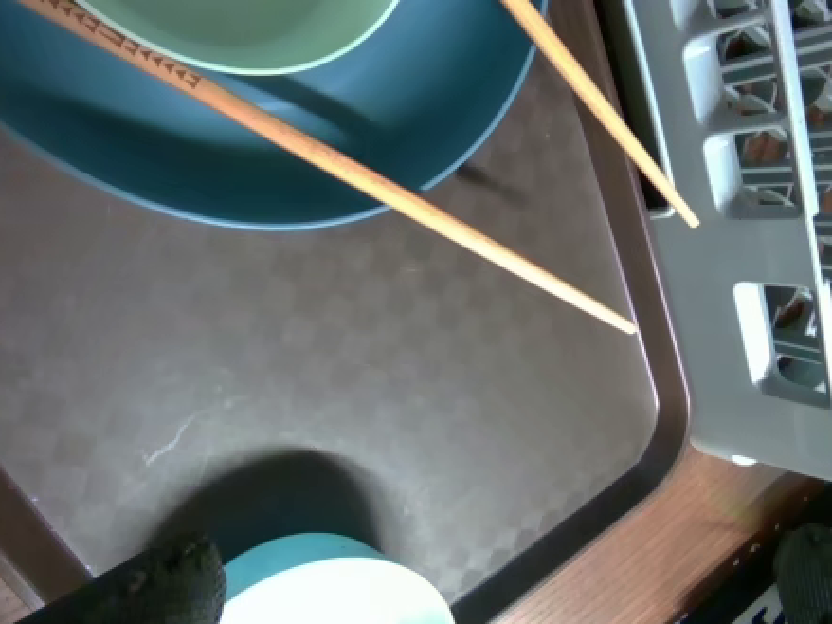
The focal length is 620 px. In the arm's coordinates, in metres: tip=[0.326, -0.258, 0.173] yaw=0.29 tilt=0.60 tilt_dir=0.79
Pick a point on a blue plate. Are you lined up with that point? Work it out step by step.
Blue plate: pixel (404, 103)
Where the gripper would land if it went straight down: (263, 354)
Error right in the picture ~ 0.054 m
Error up in the picture ~ 0.098 m
Picture right, in the arm's axes = (cos(yaw), sin(yaw)) = (cos(0.29), sin(0.29)) = (0.958, 0.286)
Picture up, in the arm's axes = (-sin(yaw), cos(yaw)) = (-0.286, 0.958)
Move = error right * picture right + error up * picture up = 0.054 * (0.958, 0.286) + 0.098 * (-0.286, 0.958) = (0.024, 0.109) m
Target = tip + move = (0.326, -0.258) + (0.024, 0.109) = (0.350, -0.149) m
Length of the move = sqrt(0.024**2 + 0.109**2) = 0.112 m
Lined up (within 0.02 m)? 0.112 >= 0.02, so no
